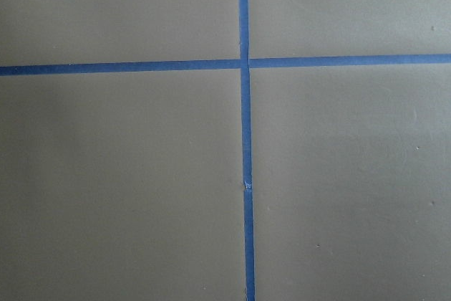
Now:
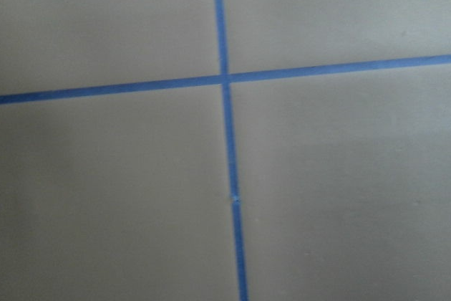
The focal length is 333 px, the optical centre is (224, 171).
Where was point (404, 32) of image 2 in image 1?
[432, 26]
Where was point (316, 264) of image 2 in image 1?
[324, 257]
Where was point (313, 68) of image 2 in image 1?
[336, 58]
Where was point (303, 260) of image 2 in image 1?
[311, 252]
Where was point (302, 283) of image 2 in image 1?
[309, 274]
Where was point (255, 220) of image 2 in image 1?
[267, 209]
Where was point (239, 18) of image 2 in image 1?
[263, 1]
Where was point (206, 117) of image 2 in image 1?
[223, 102]
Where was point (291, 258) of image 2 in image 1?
[300, 249]
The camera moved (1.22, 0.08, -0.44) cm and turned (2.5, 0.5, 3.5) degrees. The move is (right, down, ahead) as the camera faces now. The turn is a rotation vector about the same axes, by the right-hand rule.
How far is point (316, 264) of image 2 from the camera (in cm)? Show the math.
Same point in image 1: (324, 257)
Lens distortion: small
Corrected for the turn = (324, 257) rotated by (-2.5, -0.5, -3.5) degrees = (328, 266)
Shift in x = 328 - 316 = 12 px
Pixels from centre = 328 - 224 = 104 px
Depth = (focal length * move right - pixels from centre * move ahead) / shift = (333 * 1.22 - 104 * (-0.44)) / 12 = (406.26 - (-45.76)) / 12 = 452.02 / 12 = 37.7 cm
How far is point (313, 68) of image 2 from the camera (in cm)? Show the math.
Same point in image 1: (336, 58)
Lens distortion: small
Corrected for the turn = (336, 58) rotated by (-2.5, -0.5, -3.5) degrees = (325, 68)
Shift in x = 325 - 313 = 12 px
Pixels from centre = 325 - 224 = 101 px
Depth = (focal length * move right - pixels from centre * move ahead) / shift = (333 * 1.22 - 101 * (-0.44)) / 12 = (406.26 - (-44.44)) / 12 = 450.7 / 12 = 37.6 cm
